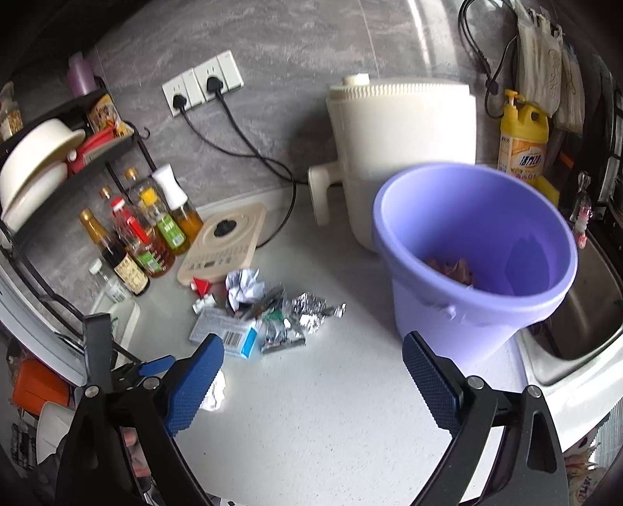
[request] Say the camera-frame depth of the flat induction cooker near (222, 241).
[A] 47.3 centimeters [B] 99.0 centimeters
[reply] A
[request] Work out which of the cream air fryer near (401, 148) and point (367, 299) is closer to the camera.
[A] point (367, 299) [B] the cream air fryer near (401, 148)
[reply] B
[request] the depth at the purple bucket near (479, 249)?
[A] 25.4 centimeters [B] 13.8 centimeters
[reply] A
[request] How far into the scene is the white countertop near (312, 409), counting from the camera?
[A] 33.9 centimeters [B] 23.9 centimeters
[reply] B
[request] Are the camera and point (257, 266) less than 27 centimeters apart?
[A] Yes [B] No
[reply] B
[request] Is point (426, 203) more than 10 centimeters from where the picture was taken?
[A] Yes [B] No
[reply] A
